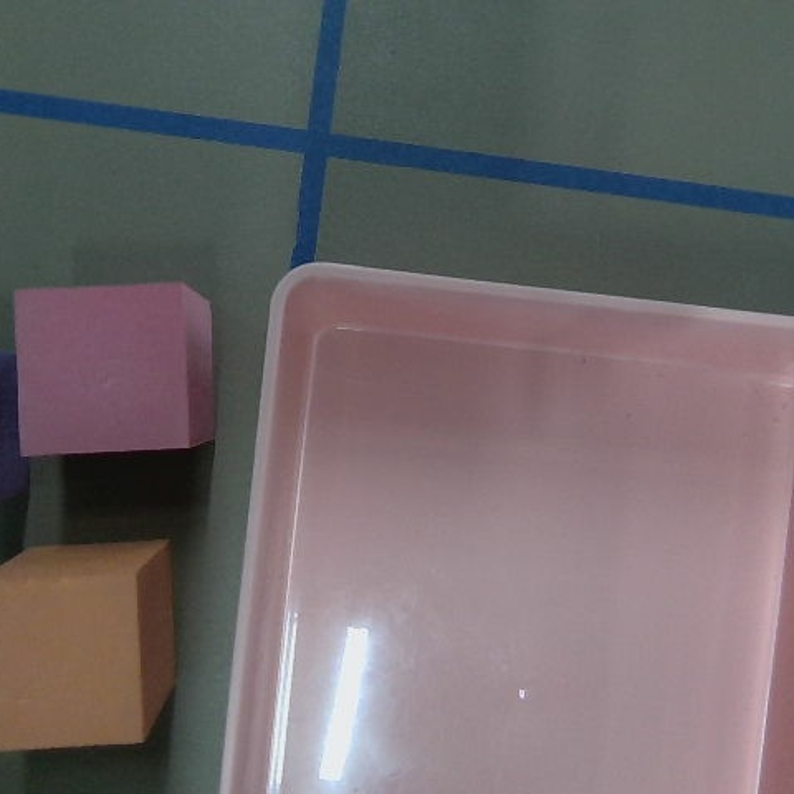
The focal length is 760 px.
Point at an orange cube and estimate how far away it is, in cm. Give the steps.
Location: (71, 621)
Endpoints: (68, 547), (77, 745)
Span in pixels = sqrt((77 - 68)**2 + (745 - 547)**2) = 198 px
Real span ~ 7.8 cm
Depth = focal length * real span / span in pixels = 760 * 7.8 / 198 = 29.9 cm
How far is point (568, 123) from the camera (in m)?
0.345
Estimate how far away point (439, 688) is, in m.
0.343
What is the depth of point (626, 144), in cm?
34.7
